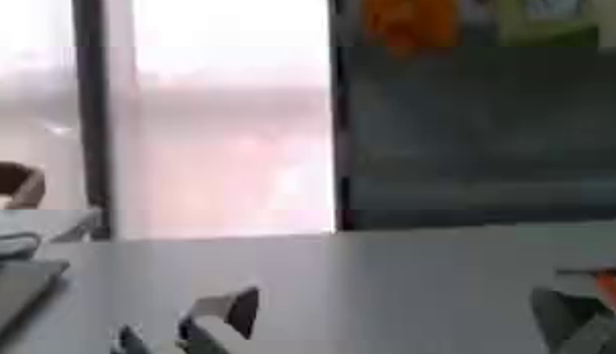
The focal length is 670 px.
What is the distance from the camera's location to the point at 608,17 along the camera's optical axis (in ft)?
4.093

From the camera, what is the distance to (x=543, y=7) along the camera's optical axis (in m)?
1.253

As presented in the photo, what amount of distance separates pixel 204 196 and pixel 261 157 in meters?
0.198

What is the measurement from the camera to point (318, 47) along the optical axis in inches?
72.38

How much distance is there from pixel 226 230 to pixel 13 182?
1.880 feet

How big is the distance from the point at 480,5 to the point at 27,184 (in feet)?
3.628

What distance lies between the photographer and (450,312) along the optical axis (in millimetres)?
517

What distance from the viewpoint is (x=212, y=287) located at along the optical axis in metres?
0.613

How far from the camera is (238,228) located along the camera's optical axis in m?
1.944

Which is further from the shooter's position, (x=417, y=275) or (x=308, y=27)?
(x=308, y=27)

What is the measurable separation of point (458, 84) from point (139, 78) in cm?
89.1

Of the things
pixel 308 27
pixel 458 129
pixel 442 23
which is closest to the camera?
pixel 442 23

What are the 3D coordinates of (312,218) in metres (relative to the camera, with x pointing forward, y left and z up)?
(1.915, -0.015, -0.115)

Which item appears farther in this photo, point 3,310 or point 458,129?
point 458,129

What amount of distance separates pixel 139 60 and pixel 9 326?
1473 mm

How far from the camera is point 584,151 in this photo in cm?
163.7

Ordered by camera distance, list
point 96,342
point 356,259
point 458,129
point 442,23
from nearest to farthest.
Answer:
point 96,342 < point 356,259 < point 442,23 < point 458,129

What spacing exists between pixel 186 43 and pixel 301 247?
1282 mm

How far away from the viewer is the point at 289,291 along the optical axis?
58.9 centimetres

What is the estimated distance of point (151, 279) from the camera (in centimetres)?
64.5

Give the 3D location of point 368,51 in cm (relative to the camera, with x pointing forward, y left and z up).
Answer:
(164.6, -15.4, 31.1)

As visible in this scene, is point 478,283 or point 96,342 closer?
point 96,342

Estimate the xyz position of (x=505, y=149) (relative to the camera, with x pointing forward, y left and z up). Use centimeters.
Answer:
(167.3, -50.3, 7.0)
